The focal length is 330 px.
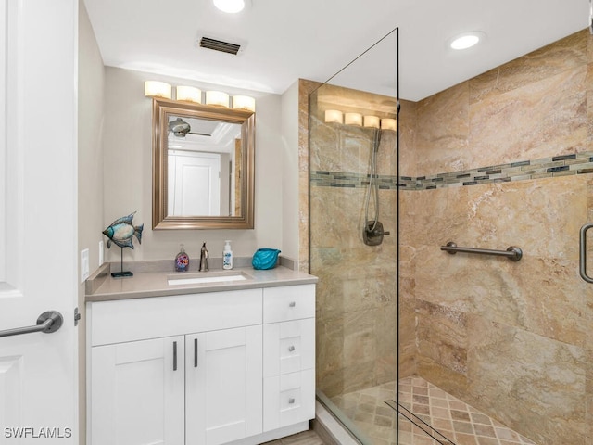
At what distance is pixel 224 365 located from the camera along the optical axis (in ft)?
5.78

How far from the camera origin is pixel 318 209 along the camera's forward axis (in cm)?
221

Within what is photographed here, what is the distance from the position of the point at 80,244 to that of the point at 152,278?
64 cm

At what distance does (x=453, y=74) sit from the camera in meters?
2.25

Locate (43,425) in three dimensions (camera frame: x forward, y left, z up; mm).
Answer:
(1159, 885, -711)

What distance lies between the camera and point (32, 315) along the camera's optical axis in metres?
1.13

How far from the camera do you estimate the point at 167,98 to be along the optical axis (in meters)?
2.18

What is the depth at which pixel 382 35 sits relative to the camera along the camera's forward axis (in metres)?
1.78

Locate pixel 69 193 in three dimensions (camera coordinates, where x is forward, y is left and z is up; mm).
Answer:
(1195, 816, 105)

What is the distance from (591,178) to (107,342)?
8.15ft

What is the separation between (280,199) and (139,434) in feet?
5.40

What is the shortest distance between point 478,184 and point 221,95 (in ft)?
6.13

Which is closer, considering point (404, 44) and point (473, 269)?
point (404, 44)

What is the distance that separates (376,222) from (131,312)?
4.22 feet

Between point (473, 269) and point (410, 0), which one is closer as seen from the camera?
point (410, 0)

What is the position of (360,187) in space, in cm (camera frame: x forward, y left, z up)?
(181, -35, 19)

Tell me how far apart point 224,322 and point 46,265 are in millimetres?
863

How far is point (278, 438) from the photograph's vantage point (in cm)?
193

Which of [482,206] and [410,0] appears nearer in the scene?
[410,0]

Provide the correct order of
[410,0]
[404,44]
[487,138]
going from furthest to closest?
[487,138]
[404,44]
[410,0]

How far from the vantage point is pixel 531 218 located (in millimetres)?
1943

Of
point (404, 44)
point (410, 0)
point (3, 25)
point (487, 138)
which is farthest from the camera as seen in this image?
point (487, 138)

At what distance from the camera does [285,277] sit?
200 cm
